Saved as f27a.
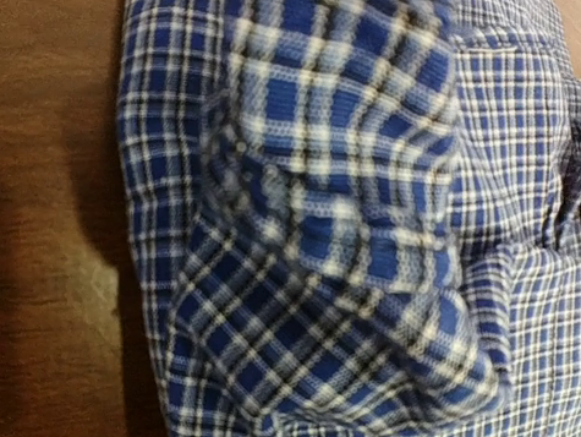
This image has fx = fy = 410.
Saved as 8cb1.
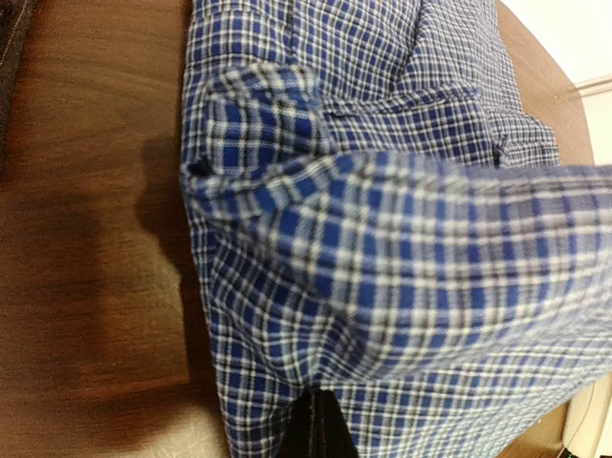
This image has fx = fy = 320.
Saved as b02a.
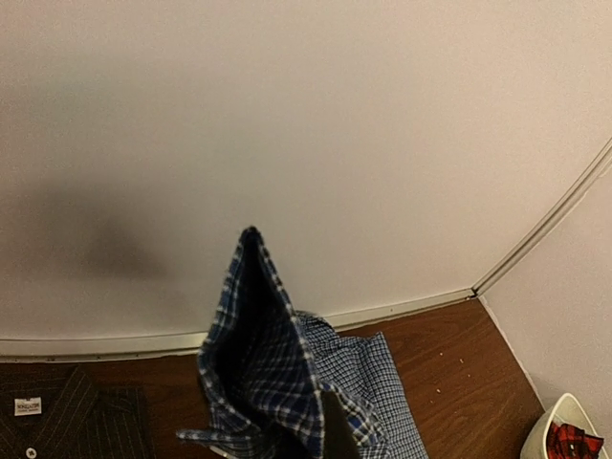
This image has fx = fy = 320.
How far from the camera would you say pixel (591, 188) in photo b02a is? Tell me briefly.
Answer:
Close to 56.6 cm.
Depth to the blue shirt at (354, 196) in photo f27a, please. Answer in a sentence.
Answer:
The blue shirt at (354, 196) in photo f27a sits about 5.9 cm away.
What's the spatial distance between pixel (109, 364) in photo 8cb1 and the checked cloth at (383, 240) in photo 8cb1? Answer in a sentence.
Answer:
The distance is about 9.4 cm.
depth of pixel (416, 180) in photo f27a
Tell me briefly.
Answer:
Somewhere near 6.0 cm.
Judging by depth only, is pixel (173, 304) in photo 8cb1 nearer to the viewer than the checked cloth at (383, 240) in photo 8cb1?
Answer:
No
